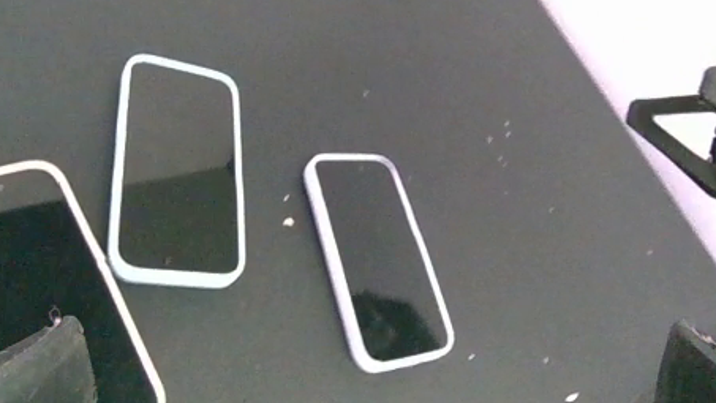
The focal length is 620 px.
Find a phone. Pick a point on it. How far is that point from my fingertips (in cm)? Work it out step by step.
Where the fingertips would meet: pixel (375, 363), depth: about 9.6 cm
Phone: pixel (392, 310), depth: about 41.6 cm
Forward = object depth - fingertip depth = 41.6 - 9.6 = 32.0 cm
Right of the fingertips: about 1.4 cm
Down from the fingertips: about 7.5 cm
Distance = sqrt(forward^2 + right^2 + down^2) = sqrt(32.0^2 + 1.4^2 + 7.5^2) = 32.9 cm
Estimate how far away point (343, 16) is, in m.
0.558
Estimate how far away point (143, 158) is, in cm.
36.2
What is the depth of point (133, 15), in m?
0.429
